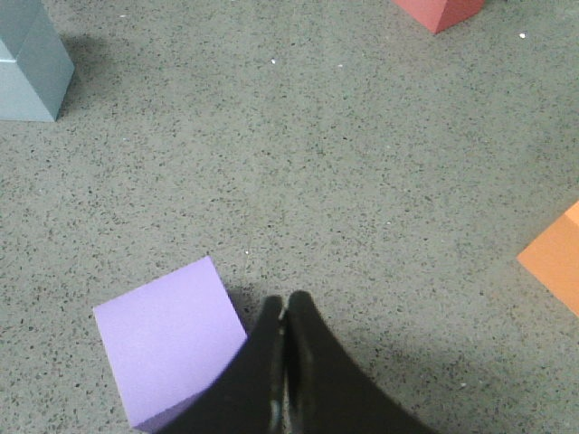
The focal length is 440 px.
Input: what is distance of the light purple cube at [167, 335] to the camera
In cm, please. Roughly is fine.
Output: 21 cm
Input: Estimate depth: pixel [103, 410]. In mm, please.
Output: 249 mm
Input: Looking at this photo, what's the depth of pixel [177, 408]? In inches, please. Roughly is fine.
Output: 8 in
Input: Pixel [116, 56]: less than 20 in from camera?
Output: Yes
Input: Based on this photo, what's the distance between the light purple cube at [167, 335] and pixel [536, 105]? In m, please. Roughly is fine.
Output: 0.34 m
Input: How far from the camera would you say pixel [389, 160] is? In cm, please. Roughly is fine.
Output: 34 cm
